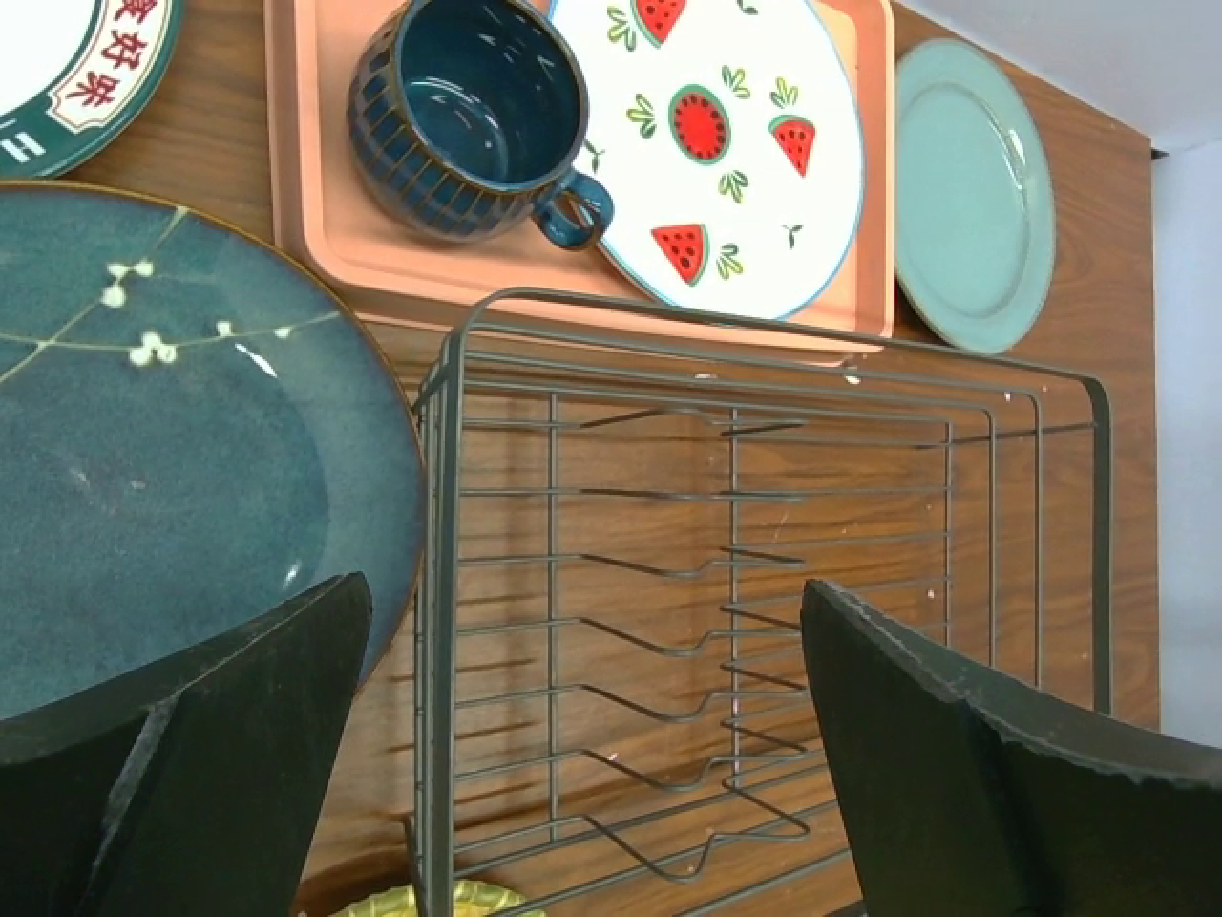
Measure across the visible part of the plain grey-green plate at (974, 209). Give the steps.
True span ≈ 22.1 cm
Edge pixels: (975, 48), (975, 350)
Apparent span = 350 − 48 = 302 px
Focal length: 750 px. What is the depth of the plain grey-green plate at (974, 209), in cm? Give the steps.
Depth = focal length × true span / apparent span = 750 × 22.1 / 302 = 54.9 cm
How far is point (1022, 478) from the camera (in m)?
0.592
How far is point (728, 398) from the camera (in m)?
0.426
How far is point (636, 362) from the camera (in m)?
0.390
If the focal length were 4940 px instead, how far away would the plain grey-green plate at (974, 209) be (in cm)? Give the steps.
Depth = focal length × true span / apparent span = 4940 × 22.1 / 302 = 361.5 cm
